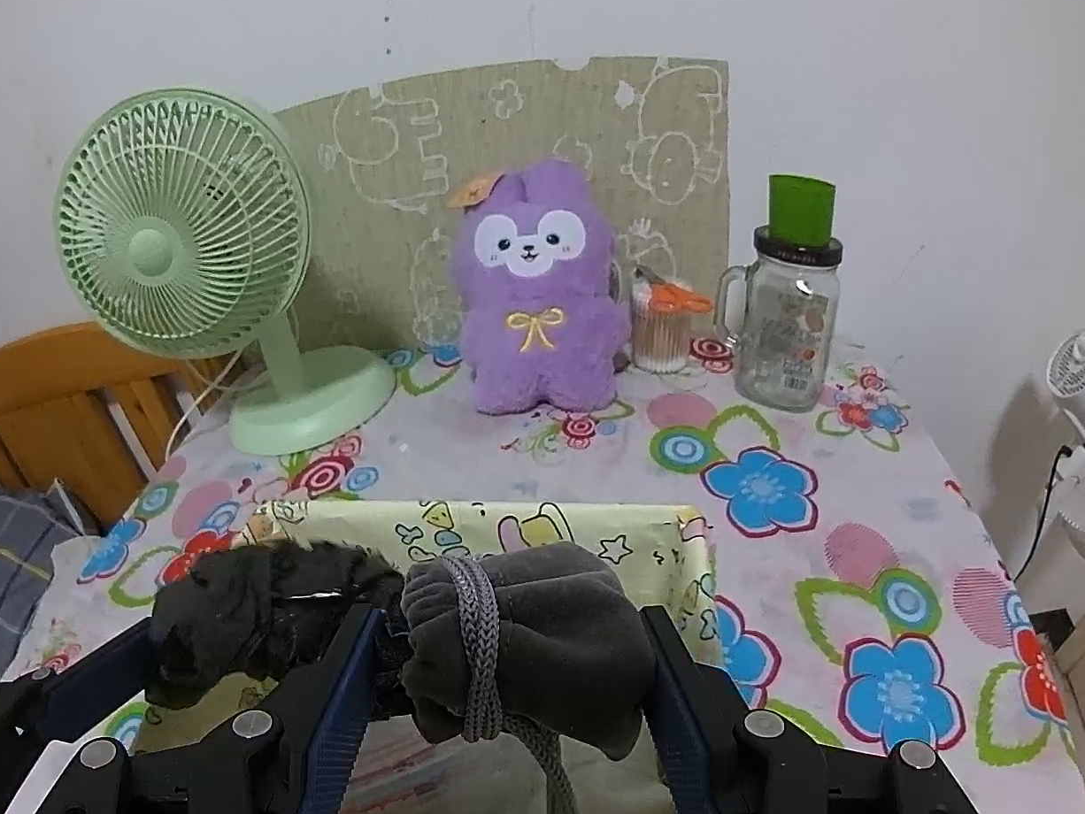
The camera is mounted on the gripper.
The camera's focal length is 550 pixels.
What does the purple plush toy measure across? 0.121 metres.
between the purple plush toy and the green fan which is further from camera The purple plush toy.
